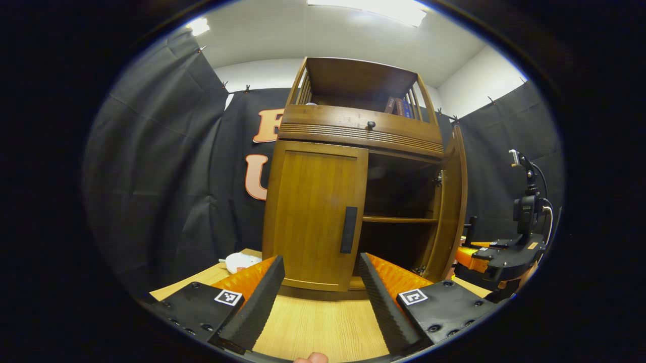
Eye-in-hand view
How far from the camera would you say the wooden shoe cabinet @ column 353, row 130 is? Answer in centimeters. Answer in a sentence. It's about 45.7 cm away.
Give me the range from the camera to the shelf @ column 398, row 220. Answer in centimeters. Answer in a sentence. It's roughly 43.3 cm from the lens.
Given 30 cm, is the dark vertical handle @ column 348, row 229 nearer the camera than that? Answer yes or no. No
